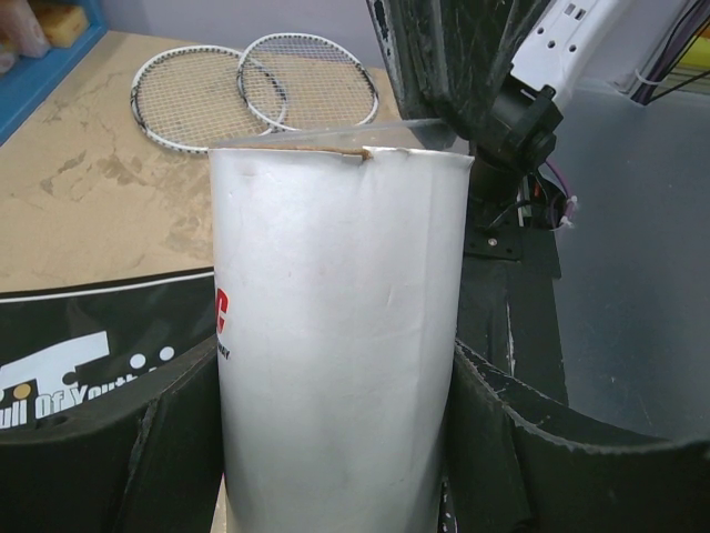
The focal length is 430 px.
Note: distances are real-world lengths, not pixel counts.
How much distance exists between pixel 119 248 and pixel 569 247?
0.49 meters

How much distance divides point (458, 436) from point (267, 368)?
51 millimetres

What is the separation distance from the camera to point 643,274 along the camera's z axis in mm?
474

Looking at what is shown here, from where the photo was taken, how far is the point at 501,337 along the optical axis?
1.377 feet

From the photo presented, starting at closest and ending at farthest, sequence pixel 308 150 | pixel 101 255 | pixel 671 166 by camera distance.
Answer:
1. pixel 308 150
2. pixel 101 255
3. pixel 671 166

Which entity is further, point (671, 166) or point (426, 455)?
point (671, 166)

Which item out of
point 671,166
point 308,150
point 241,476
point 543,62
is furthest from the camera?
point 671,166

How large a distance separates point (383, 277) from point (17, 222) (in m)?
0.53

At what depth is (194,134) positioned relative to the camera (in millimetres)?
548

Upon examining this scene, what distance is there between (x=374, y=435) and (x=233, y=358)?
0.03 m

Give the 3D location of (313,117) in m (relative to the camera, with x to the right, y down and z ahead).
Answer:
(-0.066, -0.207, 0.586)

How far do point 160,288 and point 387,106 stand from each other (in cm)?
39.9

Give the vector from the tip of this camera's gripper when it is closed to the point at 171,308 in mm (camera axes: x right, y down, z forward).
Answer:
(-164, 10, 241)

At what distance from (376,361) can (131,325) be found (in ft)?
1.19

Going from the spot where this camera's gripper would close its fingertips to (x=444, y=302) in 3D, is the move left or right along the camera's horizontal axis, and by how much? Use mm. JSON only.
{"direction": "right", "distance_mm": 26}

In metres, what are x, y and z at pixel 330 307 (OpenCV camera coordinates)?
(-0.006, 0.007, 0.081)

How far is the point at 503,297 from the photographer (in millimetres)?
445

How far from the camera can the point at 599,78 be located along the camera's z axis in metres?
0.68

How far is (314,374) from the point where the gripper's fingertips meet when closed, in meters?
0.06

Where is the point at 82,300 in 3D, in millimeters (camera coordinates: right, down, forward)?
(-256, 28, 392)

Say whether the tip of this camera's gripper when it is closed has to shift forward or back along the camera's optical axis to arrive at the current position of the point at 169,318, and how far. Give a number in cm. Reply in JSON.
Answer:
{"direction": "forward", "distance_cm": 23.7}

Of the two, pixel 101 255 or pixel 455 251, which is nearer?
pixel 455 251

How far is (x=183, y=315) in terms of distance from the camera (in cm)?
38.6

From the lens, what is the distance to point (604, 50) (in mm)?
646

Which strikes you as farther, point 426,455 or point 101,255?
point 101,255

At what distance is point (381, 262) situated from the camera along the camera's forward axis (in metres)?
0.08

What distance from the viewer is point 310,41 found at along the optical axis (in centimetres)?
68.2
